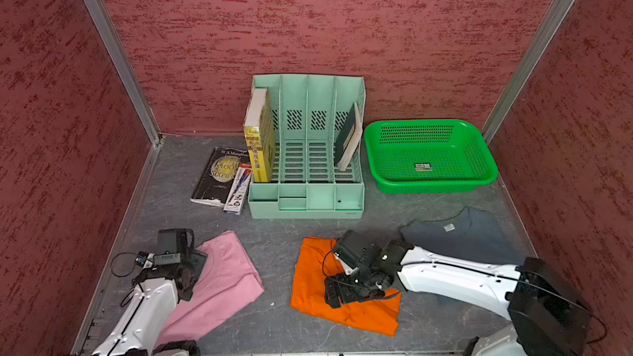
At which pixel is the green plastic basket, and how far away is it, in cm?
(405, 157), 117.1 cm
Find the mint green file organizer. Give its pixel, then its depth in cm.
(319, 137), 117.2 cm
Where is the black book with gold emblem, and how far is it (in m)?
(213, 185), 1.068 m
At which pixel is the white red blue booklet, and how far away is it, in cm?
(239, 187), 104.7 cm
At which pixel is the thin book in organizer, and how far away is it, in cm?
(349, 140), 103.2 cm
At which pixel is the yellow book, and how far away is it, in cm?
(260, 137), 89.7 cm
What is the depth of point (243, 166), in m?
1.097
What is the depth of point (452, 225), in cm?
98.4
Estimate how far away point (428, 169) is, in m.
1.135
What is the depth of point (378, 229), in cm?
101.0
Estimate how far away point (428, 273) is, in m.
0.552
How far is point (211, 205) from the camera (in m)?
1.049
